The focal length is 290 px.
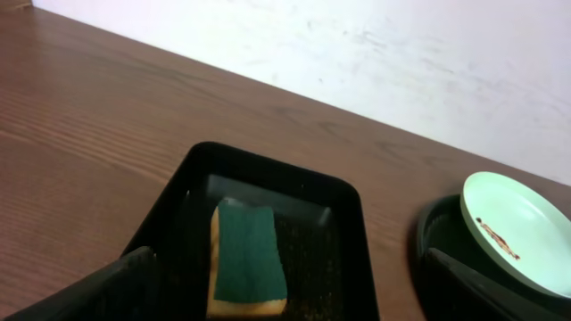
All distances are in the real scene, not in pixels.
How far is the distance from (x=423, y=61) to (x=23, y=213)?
1.948 ft

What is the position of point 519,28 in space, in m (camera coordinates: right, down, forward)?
(0.388, -0.223, 0.480)

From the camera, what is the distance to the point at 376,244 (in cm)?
32.6

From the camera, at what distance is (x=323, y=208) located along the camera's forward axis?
341 millimetres

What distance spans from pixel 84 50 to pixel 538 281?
2.421ft

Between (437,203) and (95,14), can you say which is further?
(95,14)

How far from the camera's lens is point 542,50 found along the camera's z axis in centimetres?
49.4

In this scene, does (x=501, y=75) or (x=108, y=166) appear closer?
(x=108, y=166)

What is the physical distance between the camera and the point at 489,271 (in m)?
0.34

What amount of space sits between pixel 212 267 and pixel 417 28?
1.656 feet

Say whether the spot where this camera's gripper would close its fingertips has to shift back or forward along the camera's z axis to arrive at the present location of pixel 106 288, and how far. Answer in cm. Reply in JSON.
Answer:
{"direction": "back", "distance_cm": 2.6}

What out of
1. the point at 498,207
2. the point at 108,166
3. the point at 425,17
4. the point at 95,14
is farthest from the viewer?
the point at 95,14

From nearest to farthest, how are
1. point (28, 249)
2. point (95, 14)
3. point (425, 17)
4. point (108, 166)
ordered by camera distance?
1. point (28, 249)
2. point (108, 166)
3. point (425, 17)
4. point (95, 14)

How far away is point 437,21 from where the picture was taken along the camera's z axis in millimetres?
489

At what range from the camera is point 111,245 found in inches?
9.32

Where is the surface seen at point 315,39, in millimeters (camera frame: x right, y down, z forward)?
(50, -224, 532)

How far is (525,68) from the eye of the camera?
512 millimetres

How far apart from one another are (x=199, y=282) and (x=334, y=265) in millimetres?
128

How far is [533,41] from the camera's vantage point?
19.21 inches

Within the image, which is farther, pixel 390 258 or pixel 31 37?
pixel 31 37

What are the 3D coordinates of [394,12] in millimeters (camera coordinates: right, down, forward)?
(182, -253, 491)

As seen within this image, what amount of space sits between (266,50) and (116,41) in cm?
28.9

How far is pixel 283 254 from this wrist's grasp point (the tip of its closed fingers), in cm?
19.1

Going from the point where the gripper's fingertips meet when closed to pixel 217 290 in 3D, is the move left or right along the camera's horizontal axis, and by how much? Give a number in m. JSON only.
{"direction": "left", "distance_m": 0.049}

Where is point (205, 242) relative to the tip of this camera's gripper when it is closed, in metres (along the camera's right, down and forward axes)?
(-0.074, 0.040, 0.168)

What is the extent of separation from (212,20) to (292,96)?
0.20 meters

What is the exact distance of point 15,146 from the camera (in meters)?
0.29
